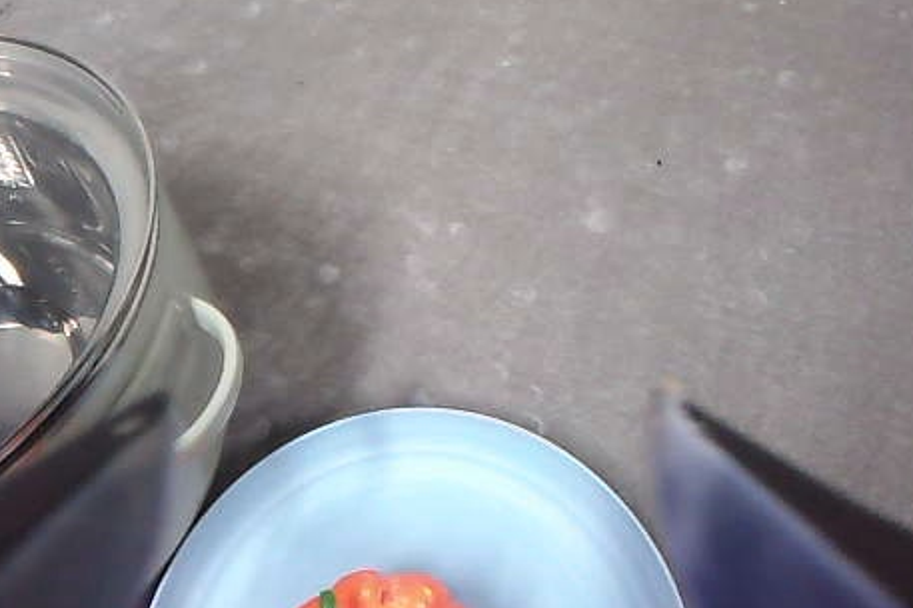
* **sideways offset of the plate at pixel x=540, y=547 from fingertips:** Right by 5.1 centimetres
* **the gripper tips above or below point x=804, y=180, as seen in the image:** Below
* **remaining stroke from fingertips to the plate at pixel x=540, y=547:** 17.9 centimetres
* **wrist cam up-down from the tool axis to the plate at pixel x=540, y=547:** Down by 17.4 centimetres
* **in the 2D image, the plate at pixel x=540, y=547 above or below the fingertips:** Below
